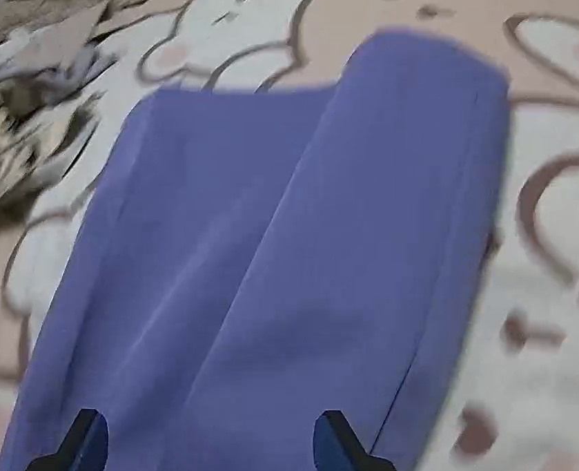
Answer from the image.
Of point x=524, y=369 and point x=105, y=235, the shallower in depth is point x=524, y=369.
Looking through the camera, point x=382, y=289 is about 17 centimetres away.
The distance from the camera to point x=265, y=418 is 16 centimetres.
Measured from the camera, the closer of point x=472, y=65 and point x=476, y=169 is point x=476, y=169.
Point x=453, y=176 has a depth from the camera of 20 centimetres.
